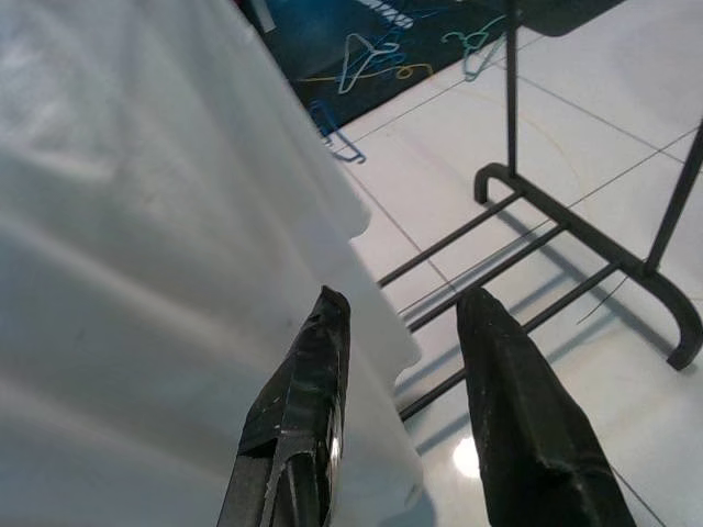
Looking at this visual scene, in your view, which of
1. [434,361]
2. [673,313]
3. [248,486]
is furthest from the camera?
[434,361]

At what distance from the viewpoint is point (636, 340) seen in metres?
0.702

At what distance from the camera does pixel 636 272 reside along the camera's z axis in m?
0.644

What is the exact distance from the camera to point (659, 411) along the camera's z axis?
2.073ft

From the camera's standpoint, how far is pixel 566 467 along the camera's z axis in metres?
0.060

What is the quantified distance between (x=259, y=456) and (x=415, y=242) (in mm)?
858

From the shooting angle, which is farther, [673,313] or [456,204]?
[456,204]

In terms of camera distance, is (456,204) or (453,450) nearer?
(453,450)

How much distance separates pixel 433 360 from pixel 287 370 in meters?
0.723

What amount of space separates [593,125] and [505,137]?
182mm

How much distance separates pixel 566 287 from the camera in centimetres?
78.1

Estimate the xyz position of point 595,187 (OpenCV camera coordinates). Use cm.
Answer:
(47.7, -15.1, 88.3)

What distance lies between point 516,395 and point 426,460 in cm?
67.9

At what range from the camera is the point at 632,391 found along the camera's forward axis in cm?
65.5

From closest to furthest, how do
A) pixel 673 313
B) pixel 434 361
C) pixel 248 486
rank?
1. pixel 248 486
2. pixel 673 313
3. pixel 434 361

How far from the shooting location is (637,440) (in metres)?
0.617

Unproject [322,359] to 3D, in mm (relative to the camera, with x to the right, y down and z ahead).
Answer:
(-6, 16, 77)

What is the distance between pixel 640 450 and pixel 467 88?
34.60 inches

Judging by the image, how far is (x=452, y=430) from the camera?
0.690 meters

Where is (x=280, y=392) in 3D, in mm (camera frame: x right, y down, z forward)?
(-12, 20, 71)

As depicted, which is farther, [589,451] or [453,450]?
[453,450]

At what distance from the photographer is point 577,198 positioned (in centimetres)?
88.0

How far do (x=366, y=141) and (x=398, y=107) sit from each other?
0.136 m
